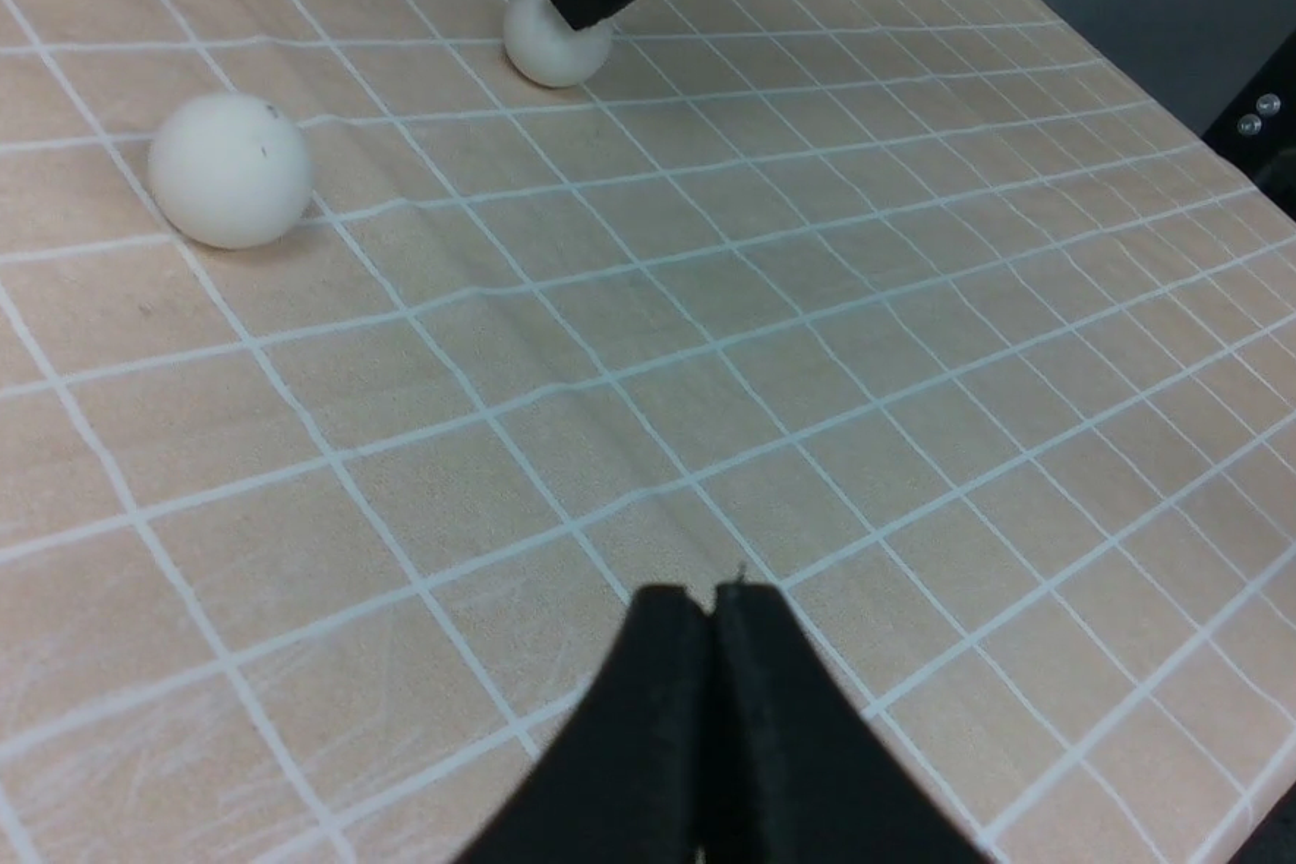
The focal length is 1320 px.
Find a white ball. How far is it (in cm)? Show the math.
Location: (233, 170)
Opposite edges: (148, 171), (311, 171)
Size in pixels = 311 − 148 = 163 px
True size ≈ 3.8 cm
Distance from the camera = focal length × true size / size in pixels = 1320 × 3.8 / 163 = 30.8 cm
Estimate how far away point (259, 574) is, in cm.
27.8
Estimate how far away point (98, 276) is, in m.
0.315
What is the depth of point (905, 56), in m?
0.673
